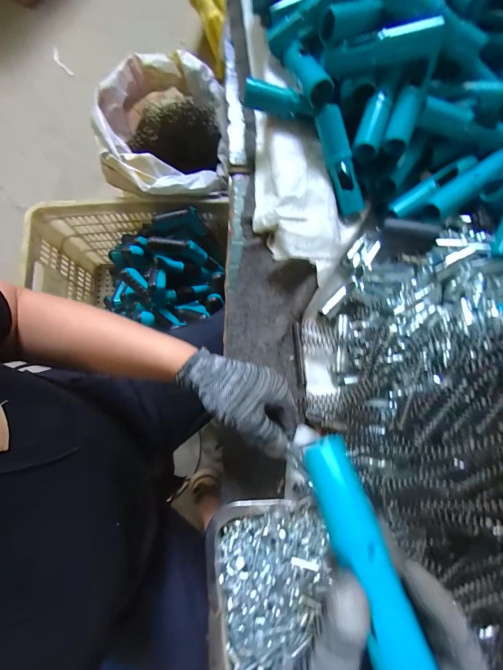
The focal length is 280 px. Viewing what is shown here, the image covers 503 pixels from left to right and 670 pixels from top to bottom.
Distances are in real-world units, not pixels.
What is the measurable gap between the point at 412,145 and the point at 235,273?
27.8 centimetres

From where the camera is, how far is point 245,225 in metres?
0.382

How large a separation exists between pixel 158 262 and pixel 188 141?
610 mm

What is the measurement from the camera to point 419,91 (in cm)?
32.4

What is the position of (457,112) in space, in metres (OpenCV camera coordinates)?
(0.242, -0.261, 0.329)

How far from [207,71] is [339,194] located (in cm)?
69.6

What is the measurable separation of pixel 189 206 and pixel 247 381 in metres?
0.596

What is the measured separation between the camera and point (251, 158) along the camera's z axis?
0.408m

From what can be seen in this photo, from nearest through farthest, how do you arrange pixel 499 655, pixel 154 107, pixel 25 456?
1. pixel 25 456
2. pixel 499 655
3. pixel 154 107

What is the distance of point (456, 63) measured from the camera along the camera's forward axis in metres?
0.324

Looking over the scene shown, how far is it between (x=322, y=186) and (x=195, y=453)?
83.4cm

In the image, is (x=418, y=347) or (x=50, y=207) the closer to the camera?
(x=418, y=347)

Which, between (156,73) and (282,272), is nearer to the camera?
(282,272)

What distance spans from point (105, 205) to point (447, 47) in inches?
27.81

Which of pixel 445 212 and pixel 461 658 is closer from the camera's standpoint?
pixel 461 658

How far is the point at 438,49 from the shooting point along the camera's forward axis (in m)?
0.316

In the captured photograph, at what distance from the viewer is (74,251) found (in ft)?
2.846

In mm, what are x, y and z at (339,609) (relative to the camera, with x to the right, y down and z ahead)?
(45, 141, 144)

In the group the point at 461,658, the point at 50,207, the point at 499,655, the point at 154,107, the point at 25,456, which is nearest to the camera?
the point at 461,658

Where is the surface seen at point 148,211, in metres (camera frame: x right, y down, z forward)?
(-0.270, -0.324, 0.733)

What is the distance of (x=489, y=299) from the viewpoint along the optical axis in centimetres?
30.2

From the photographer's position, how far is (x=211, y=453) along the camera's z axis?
0.880 meters

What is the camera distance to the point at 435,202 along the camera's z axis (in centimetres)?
34.2
